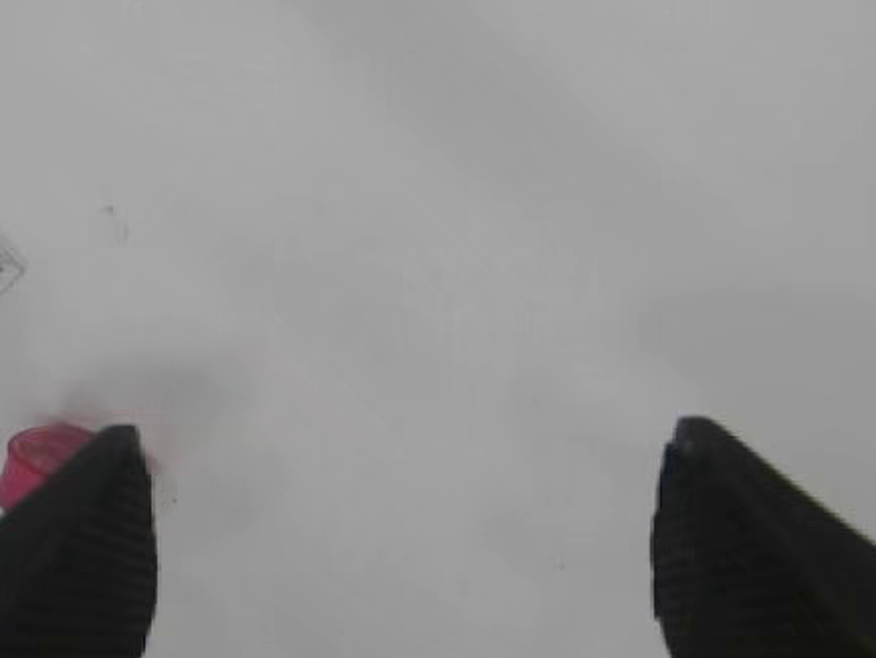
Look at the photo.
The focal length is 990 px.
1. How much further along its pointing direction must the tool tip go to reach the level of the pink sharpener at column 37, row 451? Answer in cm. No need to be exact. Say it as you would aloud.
Fifteen centimetres
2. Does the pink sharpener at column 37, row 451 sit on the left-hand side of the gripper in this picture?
Yes
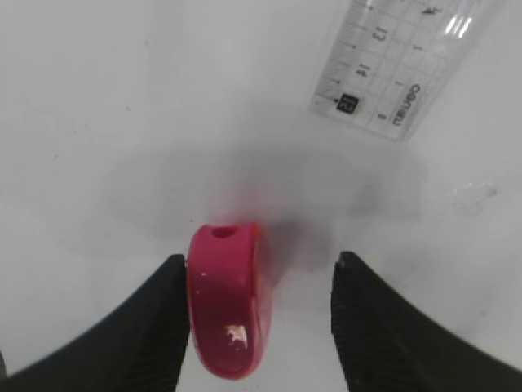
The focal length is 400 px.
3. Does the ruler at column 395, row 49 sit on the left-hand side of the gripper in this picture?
No
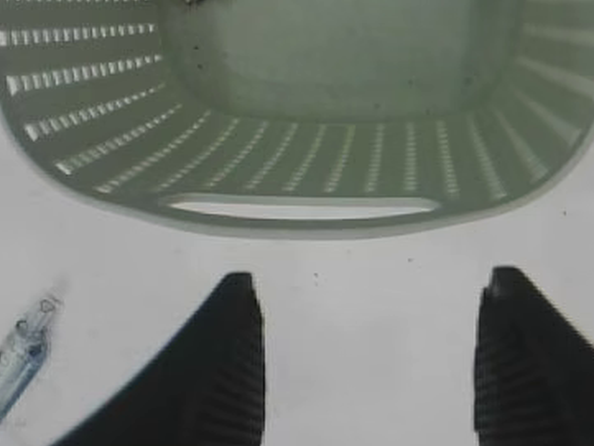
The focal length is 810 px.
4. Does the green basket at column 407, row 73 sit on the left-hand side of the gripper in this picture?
No
